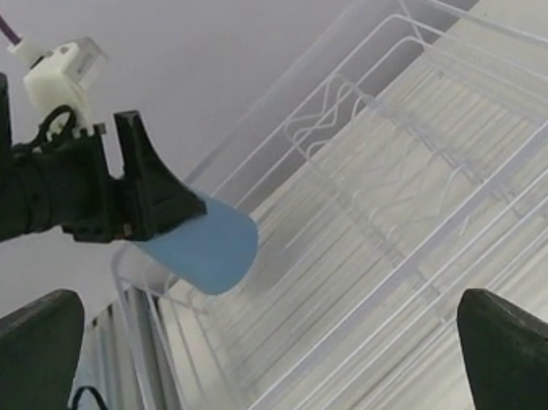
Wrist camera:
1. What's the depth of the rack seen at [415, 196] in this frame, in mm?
596 mm
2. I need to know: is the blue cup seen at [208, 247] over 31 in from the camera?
no
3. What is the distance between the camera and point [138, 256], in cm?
82.8 cm
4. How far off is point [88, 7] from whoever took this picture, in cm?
65.9 cm
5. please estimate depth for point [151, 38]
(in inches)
27.2 in
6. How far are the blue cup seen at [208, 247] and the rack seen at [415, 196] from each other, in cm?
19.9 cm
